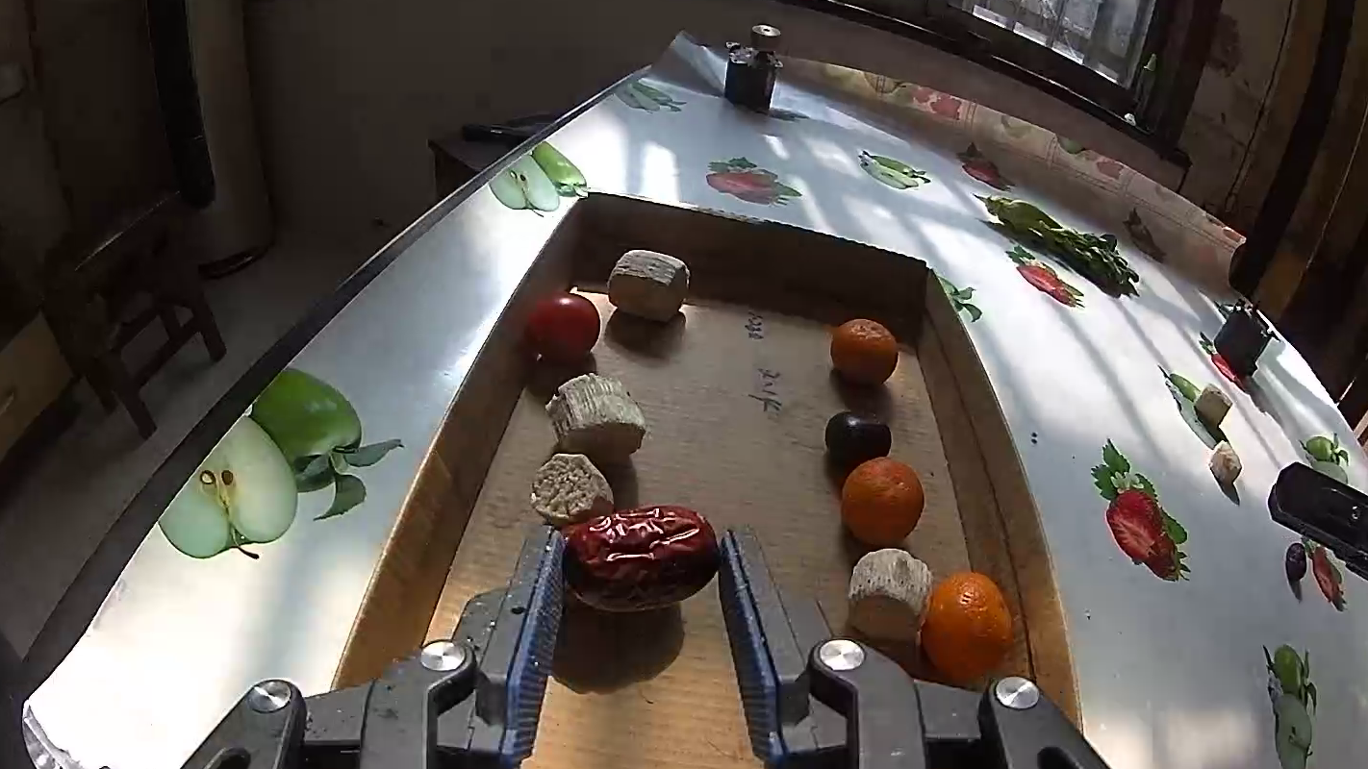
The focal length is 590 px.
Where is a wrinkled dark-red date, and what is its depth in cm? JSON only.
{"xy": [646, 557], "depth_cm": 11.7}
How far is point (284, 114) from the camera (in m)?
1.472
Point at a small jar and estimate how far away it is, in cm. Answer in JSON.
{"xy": [753, 62], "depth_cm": 58.0}
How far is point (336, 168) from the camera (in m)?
1.582
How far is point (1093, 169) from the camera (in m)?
0.562
